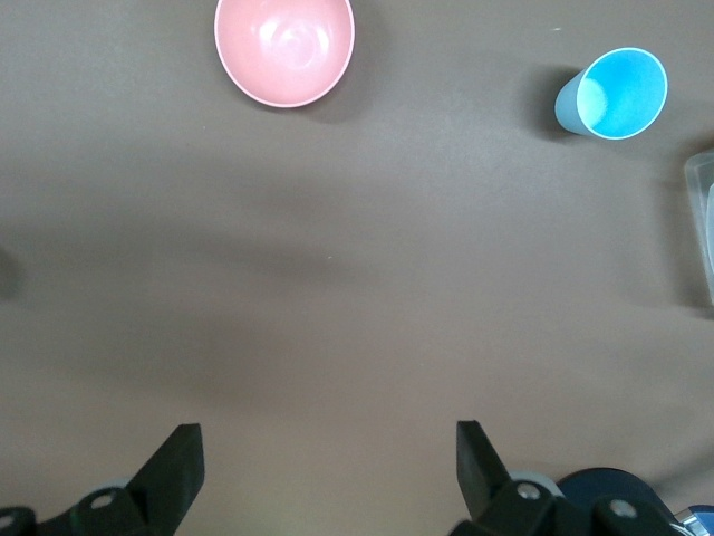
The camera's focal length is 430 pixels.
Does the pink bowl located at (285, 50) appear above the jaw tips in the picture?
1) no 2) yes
2
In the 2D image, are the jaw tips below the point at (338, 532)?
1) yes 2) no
2
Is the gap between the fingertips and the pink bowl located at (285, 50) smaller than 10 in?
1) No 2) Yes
1
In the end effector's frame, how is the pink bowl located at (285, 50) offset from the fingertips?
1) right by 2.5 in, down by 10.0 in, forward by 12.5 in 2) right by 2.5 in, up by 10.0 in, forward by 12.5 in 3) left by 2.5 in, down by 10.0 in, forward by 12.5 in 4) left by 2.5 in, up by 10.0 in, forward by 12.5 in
4
